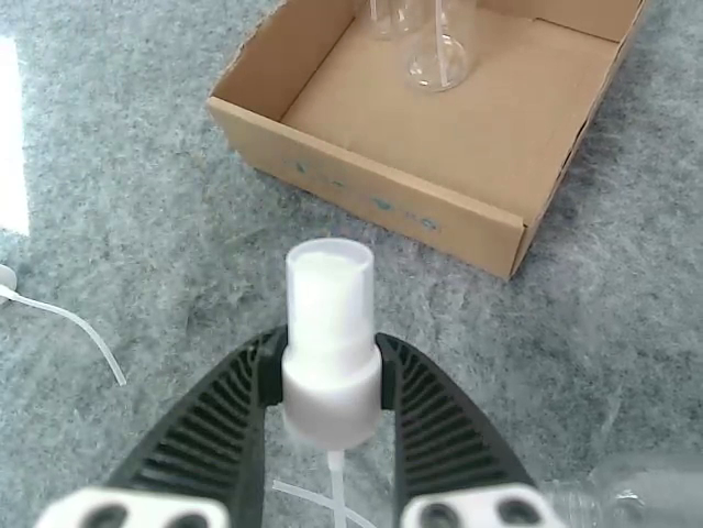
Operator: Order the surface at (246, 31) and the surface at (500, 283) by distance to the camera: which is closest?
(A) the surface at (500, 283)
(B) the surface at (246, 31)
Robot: (A)
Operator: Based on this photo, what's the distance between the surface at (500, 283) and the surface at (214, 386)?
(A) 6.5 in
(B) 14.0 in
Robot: (A)
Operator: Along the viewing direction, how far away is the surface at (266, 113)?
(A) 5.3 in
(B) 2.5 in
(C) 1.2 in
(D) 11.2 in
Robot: (D)
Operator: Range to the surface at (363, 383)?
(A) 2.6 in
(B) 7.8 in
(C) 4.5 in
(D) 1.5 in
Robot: (C)
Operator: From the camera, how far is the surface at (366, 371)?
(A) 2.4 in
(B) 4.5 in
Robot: (B)
